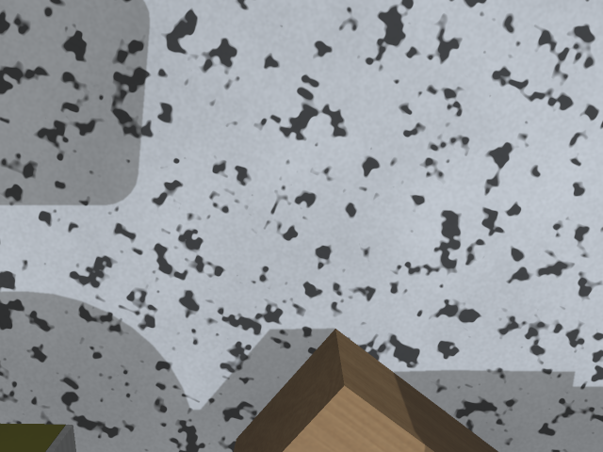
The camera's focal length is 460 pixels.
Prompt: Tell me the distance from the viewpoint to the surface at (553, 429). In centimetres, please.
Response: Roughly 9.1 cm from the viewpoint.

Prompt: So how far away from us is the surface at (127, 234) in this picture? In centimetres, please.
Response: Looks like 8.2 cm.

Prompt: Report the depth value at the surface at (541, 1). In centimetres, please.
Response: 7.3 cm from the camera.

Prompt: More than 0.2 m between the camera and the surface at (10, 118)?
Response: no

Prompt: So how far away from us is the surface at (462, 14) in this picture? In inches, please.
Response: That's 2.9 in.

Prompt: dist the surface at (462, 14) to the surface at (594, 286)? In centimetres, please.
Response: Roughly 5.4 cm.

